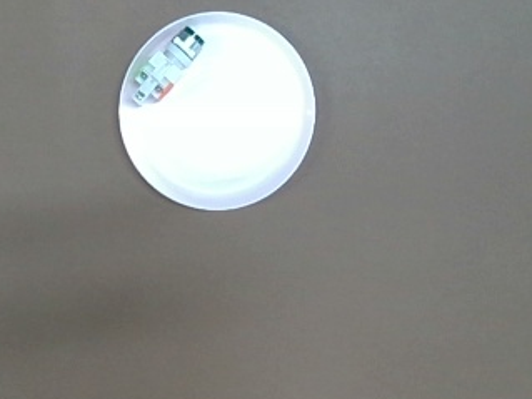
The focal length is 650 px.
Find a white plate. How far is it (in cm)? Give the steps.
Location: (225, 139)
Edges: (216, 12), (216, 209)
Apparent span = 209 - 12 = 197 px
Actual span ≈ 18.4 cm
Depth = focal length · actual span / apparent span = 650 · 18.4 / 197 = 60.7 cm
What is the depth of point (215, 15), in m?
0.59
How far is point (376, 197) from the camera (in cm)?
63.3
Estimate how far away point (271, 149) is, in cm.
62.0
